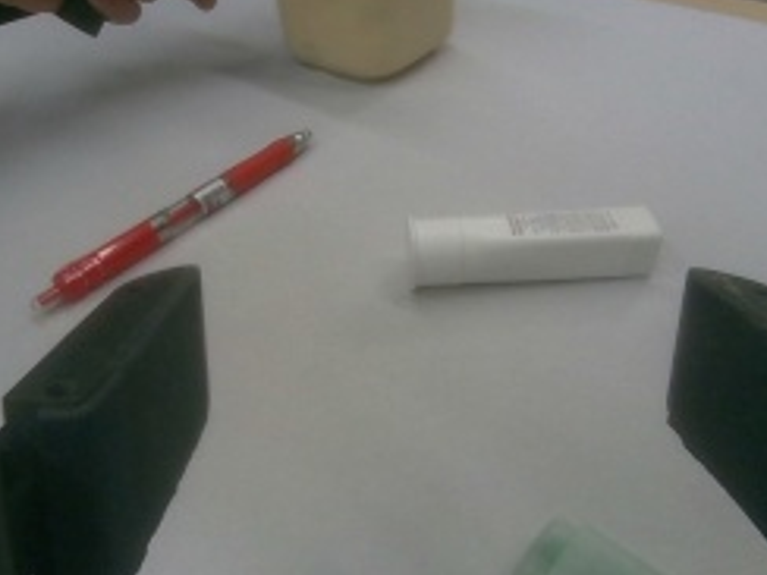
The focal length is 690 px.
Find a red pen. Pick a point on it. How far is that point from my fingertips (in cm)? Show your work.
Where the fingertips would meet: pixel (430, 300), depth ~ 11.2 cm
Red pen: pixel (111, 259), depth ~ 26.7 cm
Forward = object depth - fingertip depth = 26.7 - 11.2 = 15.5 cm
Right of the fingertips ~ -11.2 cm
Down from the fingertips ~ -0.7 cm
Total distance = sqrt(forward**2 + right**2 + down**2) = sqrt(15.5**2 + (-11.2)**2 + (-0.7)**2) = 19.1 cm
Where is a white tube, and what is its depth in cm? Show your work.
Location: (535, 246)
Edge pixels: (409, 252), (657, 240)
Size in pixels = sqrt((657 - 409)**2 + (252 - 240)**2) = 248 px
True size ~ 8.8 cm
Distance = focal length * true size / size in pixels = 690 * 8.8 / 248 = 24.5 cm
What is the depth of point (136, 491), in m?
0.07
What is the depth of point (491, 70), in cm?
39.2
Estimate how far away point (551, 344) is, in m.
0.23
